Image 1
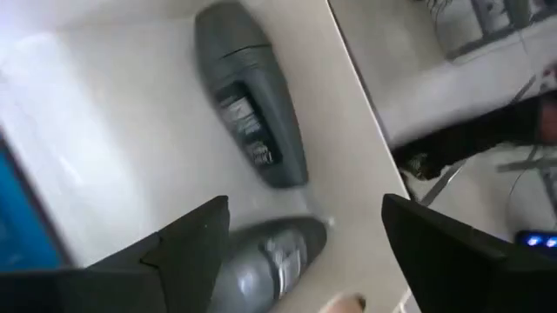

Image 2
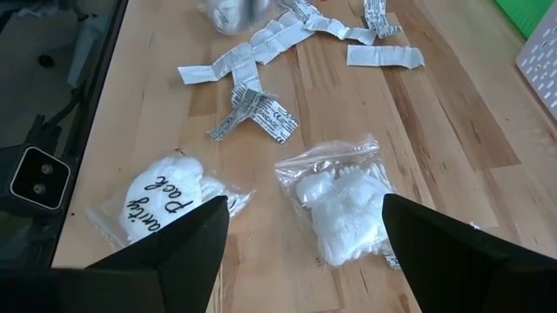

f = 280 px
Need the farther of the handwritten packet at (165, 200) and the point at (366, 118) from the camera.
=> the point at (366, 118)
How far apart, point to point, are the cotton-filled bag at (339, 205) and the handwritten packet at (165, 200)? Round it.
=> 13 cm
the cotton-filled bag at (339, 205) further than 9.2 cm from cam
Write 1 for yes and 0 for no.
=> 1
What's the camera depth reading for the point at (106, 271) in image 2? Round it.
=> 4 cm
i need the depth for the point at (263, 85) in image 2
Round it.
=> 31 cm
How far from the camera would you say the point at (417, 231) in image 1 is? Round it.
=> 8 cm
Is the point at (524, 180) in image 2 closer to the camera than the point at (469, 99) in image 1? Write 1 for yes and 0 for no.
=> 1
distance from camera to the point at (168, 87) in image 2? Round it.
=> 32 cm
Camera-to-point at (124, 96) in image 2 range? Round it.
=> 31 cm
